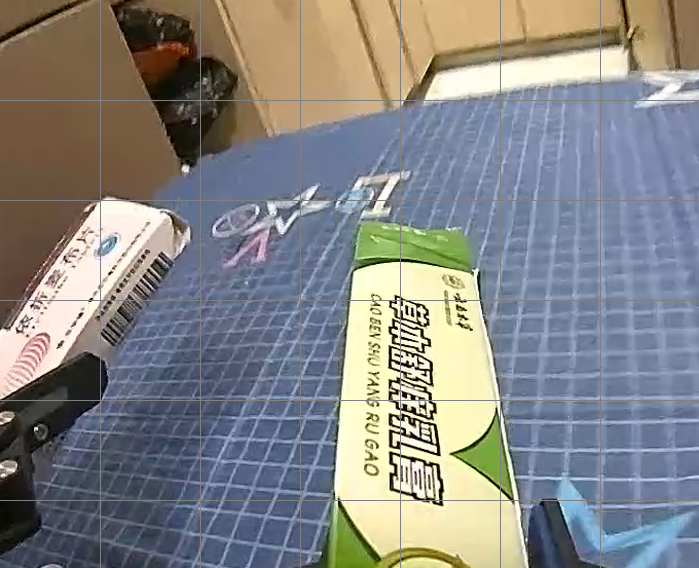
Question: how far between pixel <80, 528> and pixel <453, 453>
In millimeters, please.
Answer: 236

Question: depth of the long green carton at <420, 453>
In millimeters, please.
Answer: 113

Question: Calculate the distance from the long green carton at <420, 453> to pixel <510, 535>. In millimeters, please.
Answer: 23

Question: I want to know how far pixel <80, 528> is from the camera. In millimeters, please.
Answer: 272

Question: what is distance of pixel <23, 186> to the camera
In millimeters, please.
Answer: 655

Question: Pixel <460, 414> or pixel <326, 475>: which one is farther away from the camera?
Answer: pixel <326, 475>

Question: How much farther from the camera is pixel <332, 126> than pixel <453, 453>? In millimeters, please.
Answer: 509

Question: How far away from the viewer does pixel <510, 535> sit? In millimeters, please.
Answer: 100

